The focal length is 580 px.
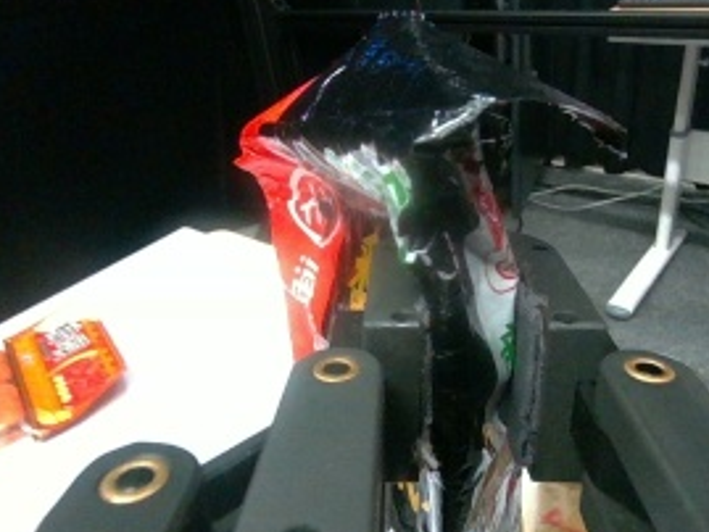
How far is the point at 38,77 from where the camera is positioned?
1183 millimetres

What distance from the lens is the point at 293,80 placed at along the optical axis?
1.640 metres

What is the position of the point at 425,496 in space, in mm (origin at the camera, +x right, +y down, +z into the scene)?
(11, 36, 88)

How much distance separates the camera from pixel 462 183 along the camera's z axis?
0.283 ft

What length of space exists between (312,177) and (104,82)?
1319mm

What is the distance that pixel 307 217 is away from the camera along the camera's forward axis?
0.559 ft

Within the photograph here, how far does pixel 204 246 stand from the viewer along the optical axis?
77.3 cm

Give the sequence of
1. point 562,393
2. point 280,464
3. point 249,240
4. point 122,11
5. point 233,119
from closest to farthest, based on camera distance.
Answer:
1. point 280,464
2. point 562,393
3. point 249,240
4. point 122,11
5. point 233,119

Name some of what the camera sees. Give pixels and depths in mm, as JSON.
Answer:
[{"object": "crinkled red-and-black foil food packet", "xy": [399, 161], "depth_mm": 85}, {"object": "orange snack pack", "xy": [64, 370], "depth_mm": 571}, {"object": "white bench", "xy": [188, 335], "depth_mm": 608}]

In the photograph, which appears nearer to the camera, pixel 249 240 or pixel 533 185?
pixel 249 240

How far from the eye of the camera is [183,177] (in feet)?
5.066

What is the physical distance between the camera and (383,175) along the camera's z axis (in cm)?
8.9

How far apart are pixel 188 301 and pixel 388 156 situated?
609mm

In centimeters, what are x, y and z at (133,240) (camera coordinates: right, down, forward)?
(-53.8, -6.2, 145.2)

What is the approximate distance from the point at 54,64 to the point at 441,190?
1.335m

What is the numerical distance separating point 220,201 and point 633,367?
167.4cm

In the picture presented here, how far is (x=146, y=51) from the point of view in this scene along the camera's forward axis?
1361mm

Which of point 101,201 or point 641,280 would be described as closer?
point 101,201
